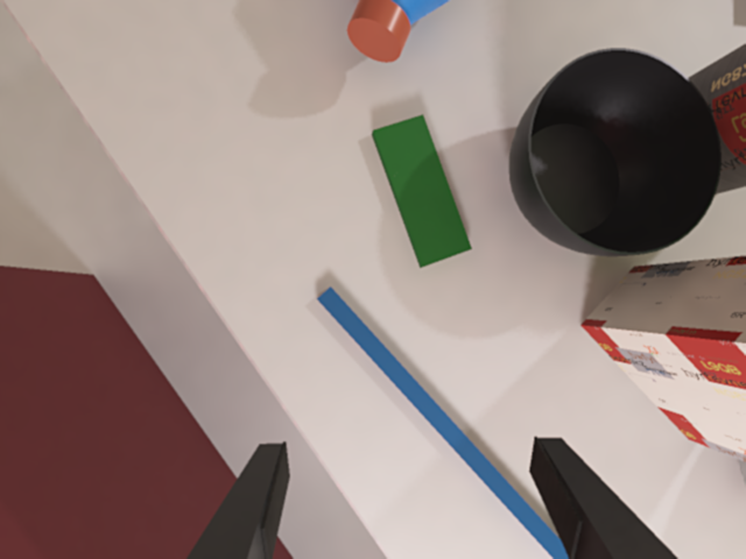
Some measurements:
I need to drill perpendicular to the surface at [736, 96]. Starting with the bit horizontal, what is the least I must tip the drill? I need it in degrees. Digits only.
0
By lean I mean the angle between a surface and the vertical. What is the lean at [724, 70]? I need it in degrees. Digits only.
1
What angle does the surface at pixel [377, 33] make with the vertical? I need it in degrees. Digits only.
0
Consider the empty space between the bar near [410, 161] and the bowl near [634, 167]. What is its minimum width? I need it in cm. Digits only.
3
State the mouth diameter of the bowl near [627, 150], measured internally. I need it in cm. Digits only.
10
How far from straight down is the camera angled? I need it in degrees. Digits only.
7
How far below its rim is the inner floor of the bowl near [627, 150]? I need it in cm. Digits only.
5
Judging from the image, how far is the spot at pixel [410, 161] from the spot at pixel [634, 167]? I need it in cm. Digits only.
14
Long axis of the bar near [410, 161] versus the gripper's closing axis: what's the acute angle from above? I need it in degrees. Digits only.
71
